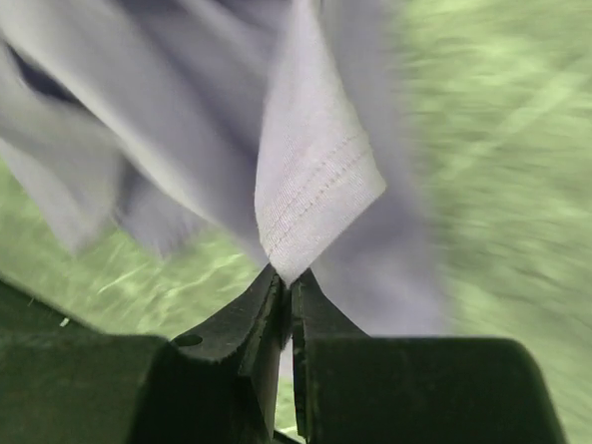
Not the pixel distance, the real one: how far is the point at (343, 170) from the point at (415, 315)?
about 16.4cm
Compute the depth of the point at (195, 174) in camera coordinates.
about 25.5cm
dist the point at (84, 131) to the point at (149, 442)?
about 27.7cm
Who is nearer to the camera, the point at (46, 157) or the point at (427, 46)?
the point at (427, 46)
